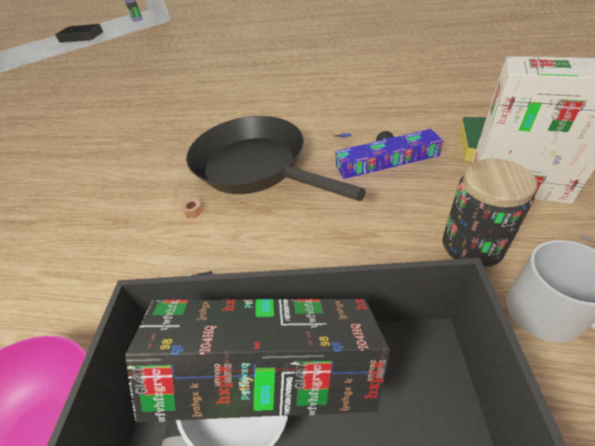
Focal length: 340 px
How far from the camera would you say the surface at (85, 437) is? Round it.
About 32 cm from the camera.
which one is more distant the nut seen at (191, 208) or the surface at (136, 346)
Probably the nut seen at (191, 208).
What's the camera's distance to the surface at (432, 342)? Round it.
The depth is 42 cm.
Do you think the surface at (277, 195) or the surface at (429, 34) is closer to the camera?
The closer one is the surface at (277, 195).
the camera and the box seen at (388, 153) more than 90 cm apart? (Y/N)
N
